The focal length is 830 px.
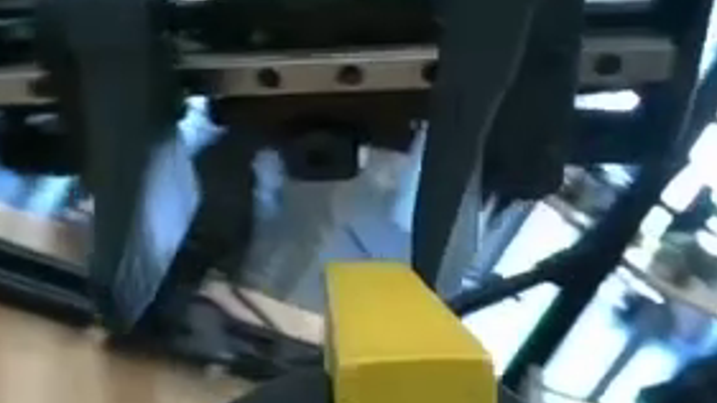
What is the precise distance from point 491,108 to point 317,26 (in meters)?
0.055

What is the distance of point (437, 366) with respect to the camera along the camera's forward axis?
0.077 m

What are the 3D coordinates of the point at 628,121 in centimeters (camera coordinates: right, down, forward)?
(7.0, -2.0, 22.3)

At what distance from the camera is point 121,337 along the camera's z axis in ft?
2.193

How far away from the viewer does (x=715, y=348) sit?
984mm

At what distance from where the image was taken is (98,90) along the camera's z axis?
0.179 m

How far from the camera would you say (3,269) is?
0.642 metres

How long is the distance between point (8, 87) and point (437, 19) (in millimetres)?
108

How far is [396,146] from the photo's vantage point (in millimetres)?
231

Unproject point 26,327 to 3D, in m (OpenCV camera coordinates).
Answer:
(-0.253, 0.096, 0.607)

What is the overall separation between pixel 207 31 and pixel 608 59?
0.097m

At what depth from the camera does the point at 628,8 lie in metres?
0.201

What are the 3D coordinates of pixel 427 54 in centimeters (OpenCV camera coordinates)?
(1.6, -3.5, 20.3)

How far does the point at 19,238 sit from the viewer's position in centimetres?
70.9

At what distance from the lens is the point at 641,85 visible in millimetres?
207
